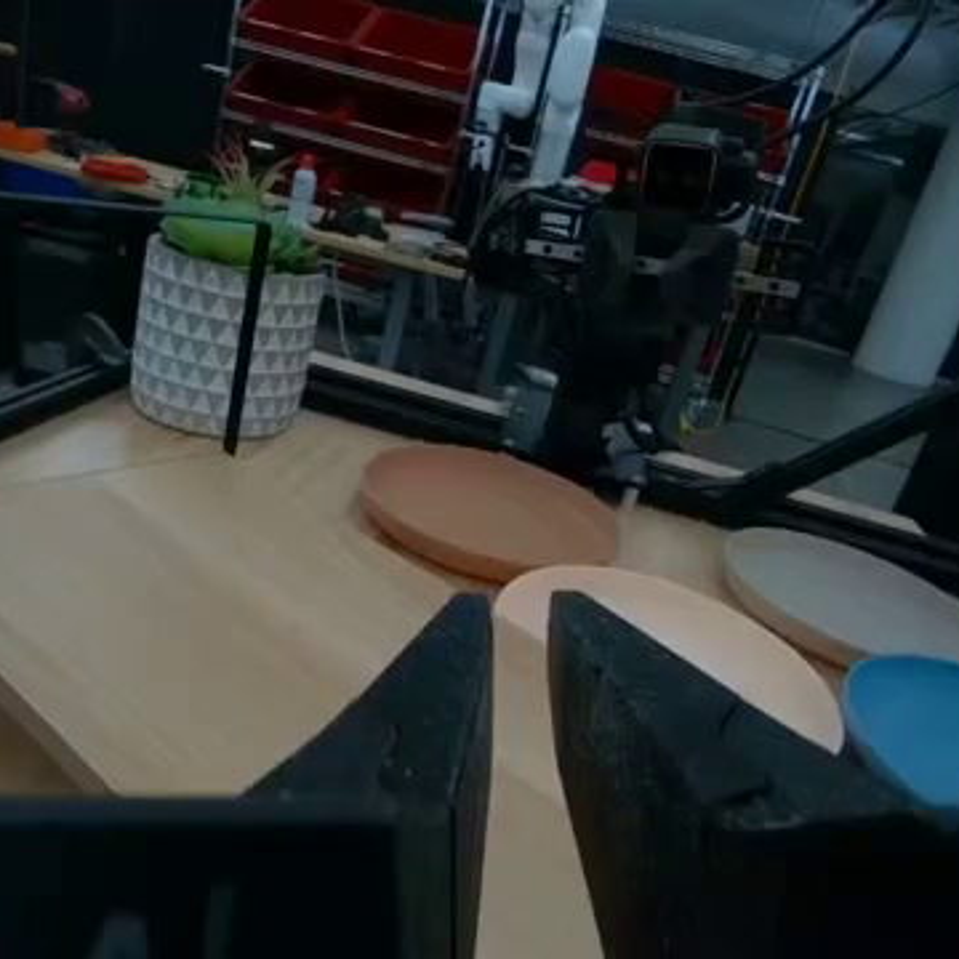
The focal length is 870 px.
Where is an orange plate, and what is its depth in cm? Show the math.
Pixel: (502, 520)
Endpoints: (364, 484), (617, 548)
Size in the image = √((617 − 364)² + (548 − 484)²) = 261 px
Real size ≈ 18.5 cm
Distance = focal length × real size ÷ size in the image = 870 × 18.5 ÷ 261 = 61.7 cm
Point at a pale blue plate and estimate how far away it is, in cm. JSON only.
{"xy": [933, 709], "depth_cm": 48.1}
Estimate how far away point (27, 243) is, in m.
2.829
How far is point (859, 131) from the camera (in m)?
4.343
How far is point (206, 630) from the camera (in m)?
0.337
